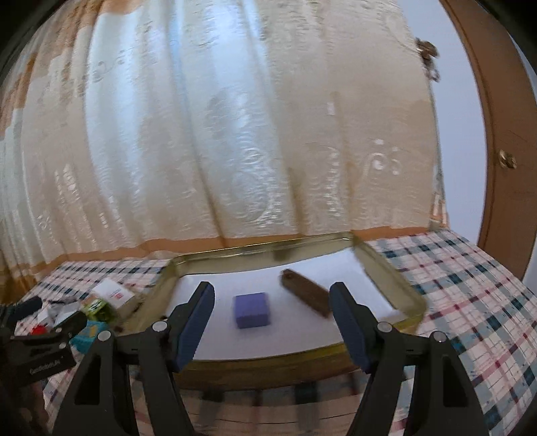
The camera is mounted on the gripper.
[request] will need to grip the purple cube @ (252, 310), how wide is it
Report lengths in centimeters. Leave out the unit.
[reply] 4.1
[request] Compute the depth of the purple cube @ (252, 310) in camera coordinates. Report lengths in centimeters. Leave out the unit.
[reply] 21.5
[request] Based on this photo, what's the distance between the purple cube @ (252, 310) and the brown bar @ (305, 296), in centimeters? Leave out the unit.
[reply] 6.7
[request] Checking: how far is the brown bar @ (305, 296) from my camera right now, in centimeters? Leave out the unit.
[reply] 23.8
